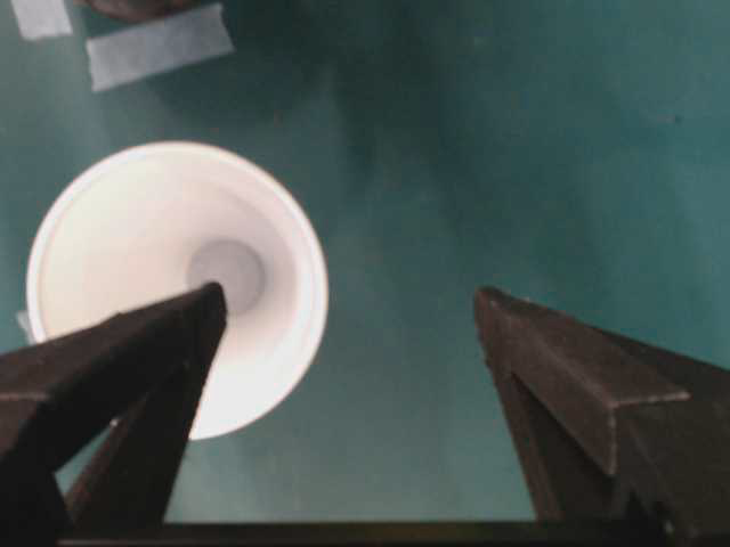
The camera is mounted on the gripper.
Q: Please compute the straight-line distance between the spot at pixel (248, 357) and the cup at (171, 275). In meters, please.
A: Approx. 0.042m
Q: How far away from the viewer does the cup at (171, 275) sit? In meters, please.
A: Approx. 0.268m
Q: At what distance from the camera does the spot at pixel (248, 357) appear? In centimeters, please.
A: Approx. 25.8cm
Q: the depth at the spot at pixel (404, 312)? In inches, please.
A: Approx. 11.0in
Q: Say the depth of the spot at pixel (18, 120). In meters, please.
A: Approx. 0.269m
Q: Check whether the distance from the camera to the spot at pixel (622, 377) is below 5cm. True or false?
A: False
